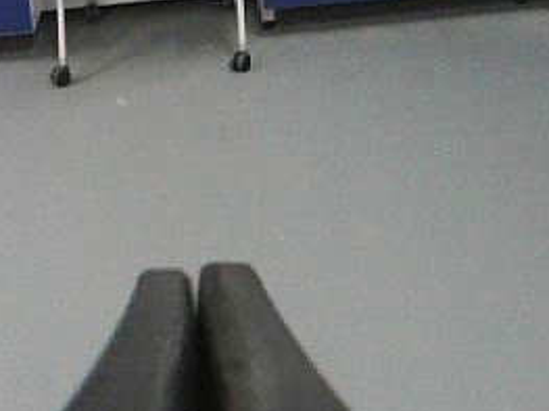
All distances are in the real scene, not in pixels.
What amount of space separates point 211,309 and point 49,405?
1.566 metres

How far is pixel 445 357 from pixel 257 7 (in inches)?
65.85

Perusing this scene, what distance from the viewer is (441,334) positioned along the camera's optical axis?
5.631 feet

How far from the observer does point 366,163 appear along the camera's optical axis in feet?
7.266

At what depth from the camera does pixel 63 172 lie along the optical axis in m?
2.251

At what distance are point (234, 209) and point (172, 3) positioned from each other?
51.55 inches

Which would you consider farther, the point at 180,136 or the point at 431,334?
the point at 180,136

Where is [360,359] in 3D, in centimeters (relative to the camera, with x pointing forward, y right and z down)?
(167.4, 13.2, 23.8)

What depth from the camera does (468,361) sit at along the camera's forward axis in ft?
5.439

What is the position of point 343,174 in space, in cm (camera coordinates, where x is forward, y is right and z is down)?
(218.4, 14.4, -6.7)

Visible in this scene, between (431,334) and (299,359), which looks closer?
(299,359)

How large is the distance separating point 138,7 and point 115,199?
1.214m

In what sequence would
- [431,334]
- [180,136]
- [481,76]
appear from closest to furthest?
[431,334] → [180,136] → [481,76]

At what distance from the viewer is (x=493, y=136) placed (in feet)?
7.501

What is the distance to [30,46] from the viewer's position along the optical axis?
2943mm

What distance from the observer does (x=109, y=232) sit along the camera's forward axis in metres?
2.030

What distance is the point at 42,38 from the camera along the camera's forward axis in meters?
2.997

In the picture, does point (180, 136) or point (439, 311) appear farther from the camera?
point (180, 136)

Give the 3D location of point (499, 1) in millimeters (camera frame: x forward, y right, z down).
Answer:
(3004, 653, -594)

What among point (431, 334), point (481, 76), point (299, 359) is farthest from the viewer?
point (481, 76)

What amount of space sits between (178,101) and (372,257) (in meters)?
0.838

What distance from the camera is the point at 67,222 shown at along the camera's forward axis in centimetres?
207.0
